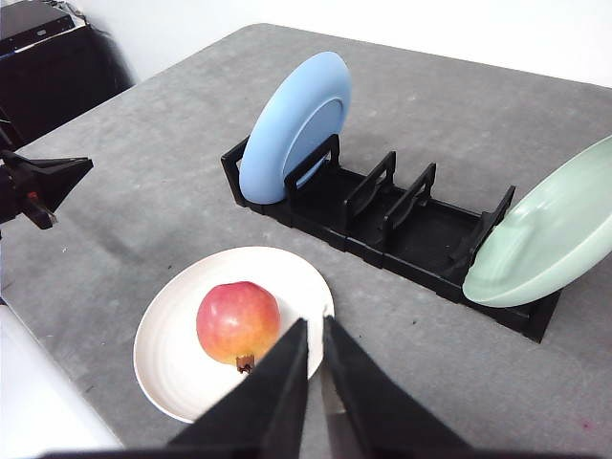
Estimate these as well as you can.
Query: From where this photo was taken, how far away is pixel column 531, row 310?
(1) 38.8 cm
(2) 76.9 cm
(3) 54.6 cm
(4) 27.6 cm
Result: 1
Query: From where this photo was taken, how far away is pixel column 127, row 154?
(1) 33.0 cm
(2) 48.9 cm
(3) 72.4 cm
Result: 3
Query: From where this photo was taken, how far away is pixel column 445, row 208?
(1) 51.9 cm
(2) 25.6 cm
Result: 1
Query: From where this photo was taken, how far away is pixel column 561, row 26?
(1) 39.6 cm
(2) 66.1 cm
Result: 2
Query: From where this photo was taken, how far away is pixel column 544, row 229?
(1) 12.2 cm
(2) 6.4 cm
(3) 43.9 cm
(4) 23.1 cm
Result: 3
